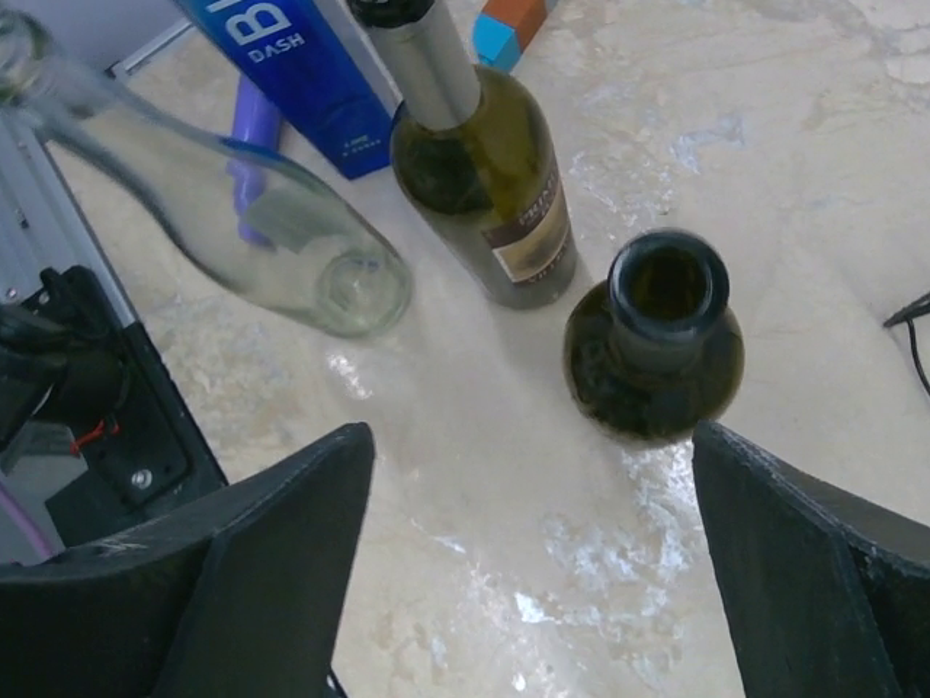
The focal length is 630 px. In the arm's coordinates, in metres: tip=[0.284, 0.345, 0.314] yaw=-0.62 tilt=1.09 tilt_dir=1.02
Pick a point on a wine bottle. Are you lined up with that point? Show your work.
Wine bottle: pixel (653, 352)
Where the gripper would land if lowered vertically: (588, 511)
Offset right in the picture ~ 0.032 m
Offset up in the picture ~ 0.033 m
Picture right, in the arm's axes = (cos(yaw), sin(yaw)) = (cos(-0.62), sin(-0.62)) = (0.814, -0.581)
Picture up, in the arm's axes = (-sin(yaw), cos(yaw)) = (0.581, 0.814)
Move = offset right * picture right + offset up * picture up = 0.032 * (0.814, -0.581) + 0.033 * (0.581, 0.814) = (0.045, 0.008) m
Target = tip + move = (0.284, 0.345) + (0.045, 0.008) = (0.329, 0.353) m
Distance to move = sqrt(0.045**2 + 0.008**2) = 0.046 m
Lined up (within 0.02 m)? 0.046 >= 0.02, so no
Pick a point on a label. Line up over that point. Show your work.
Label: pixel (529, 243)
Where the gripper would land if lowered vertically: (588, 511)
Offset right in the picture ~ -0.020 m
Offset up in the picture ~ 0.130 m
Picture right, in the arm's axes = (cos(yaw), sin(yaw)) = (cos(-0.62), sin(-0.62)) = (0.814, -0.581)
Picture up, in the arm's axes = (-sin(yaw), cos(yaw)) = (0.581, 0.814)
Move = offset right * picture right + offset up * picture up = -0.020 * (0.814, -0.581) + 0.130 * (0.581, 0.814) = (0.059, 0.117) m
Target = tip + move = (0.284, 0.345) + (0.059, 0.117) = (0.343, 0.462) m
Distance to move = sqrt(0.059**2 + 0.117**2) = 0.131 m
Lined up before the move (within 0.02 m)? 0.131 >= 0.02, so no
